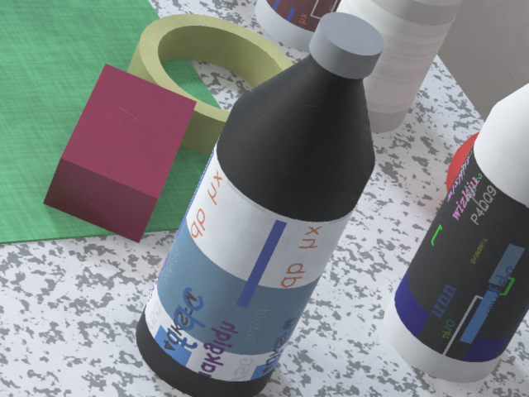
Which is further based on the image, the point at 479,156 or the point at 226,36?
the point at 226,36

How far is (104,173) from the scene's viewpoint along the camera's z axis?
43.32 inches

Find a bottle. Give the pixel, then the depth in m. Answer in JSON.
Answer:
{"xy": [264, 219], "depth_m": 0.982}

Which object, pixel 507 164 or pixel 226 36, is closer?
pixel 507 164

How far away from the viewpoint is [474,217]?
1072mm

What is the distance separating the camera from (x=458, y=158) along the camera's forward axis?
121.1 cm

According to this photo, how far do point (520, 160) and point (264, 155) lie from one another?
0.465 feet

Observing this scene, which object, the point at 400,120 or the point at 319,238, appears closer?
the point at 319,238

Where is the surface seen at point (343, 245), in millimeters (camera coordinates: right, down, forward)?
(42, 25, 1180)

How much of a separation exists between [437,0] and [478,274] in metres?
0.199

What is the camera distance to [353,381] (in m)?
1.097

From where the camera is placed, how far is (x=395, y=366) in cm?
111.8

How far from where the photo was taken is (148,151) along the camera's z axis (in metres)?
1.127

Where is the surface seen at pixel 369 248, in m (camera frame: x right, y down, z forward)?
(0.056, 0.027, 1.186)

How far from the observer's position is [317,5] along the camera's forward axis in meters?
1.289

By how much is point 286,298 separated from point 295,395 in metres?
0.078

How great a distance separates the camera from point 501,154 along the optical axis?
1.051 m

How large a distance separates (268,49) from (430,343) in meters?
0.223
